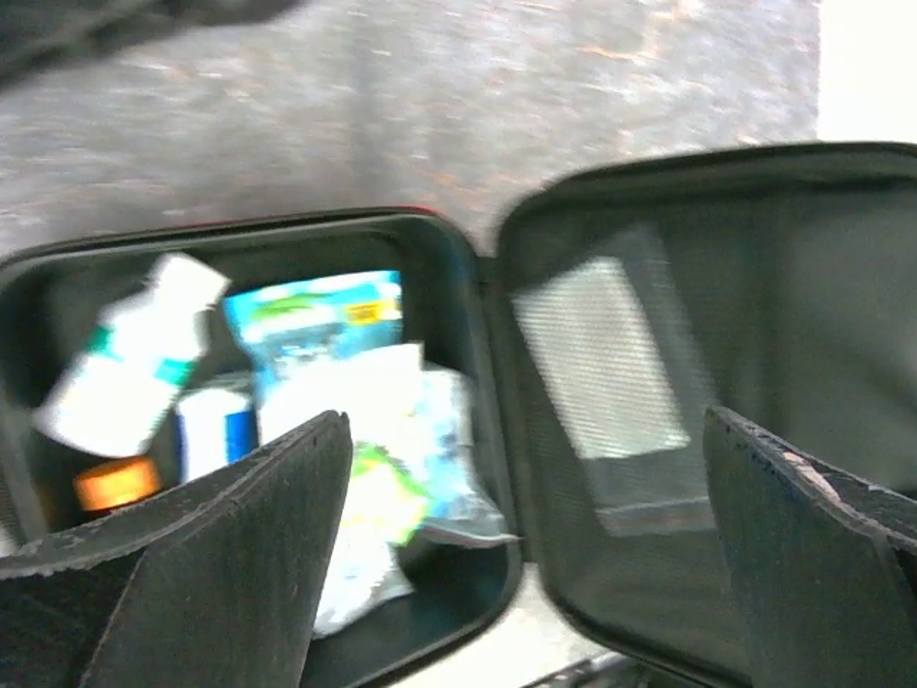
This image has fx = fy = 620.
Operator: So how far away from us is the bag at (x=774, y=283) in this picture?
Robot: about 0.227m
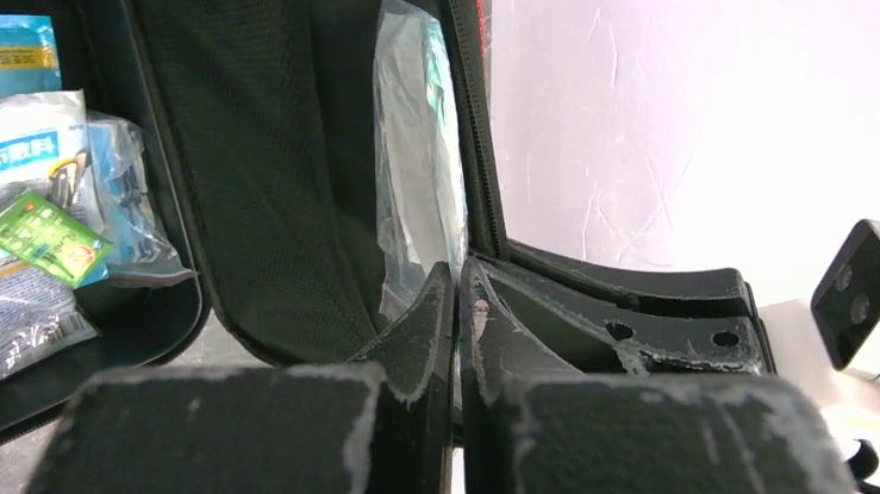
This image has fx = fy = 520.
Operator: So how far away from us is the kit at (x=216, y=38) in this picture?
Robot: about 0.236m
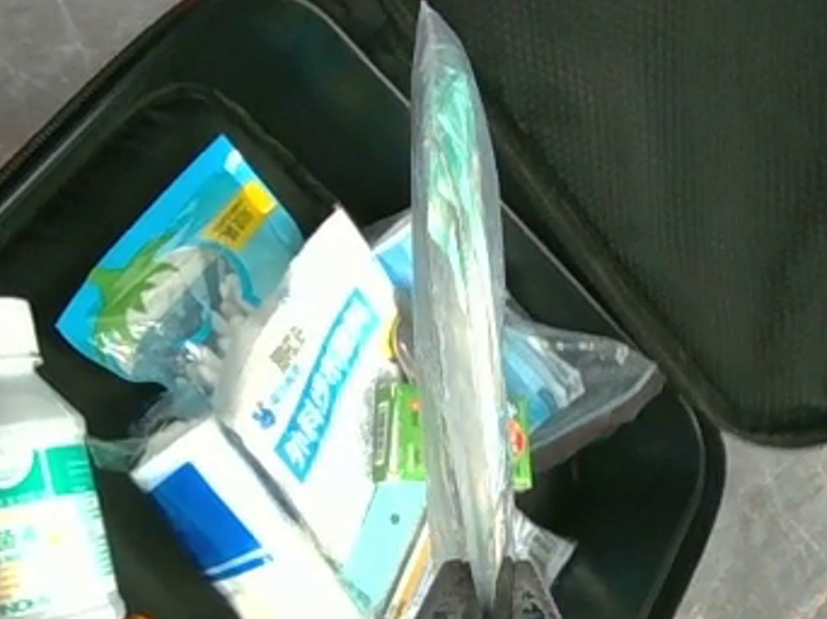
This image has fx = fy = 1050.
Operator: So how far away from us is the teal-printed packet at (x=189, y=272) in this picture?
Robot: about 0.349m
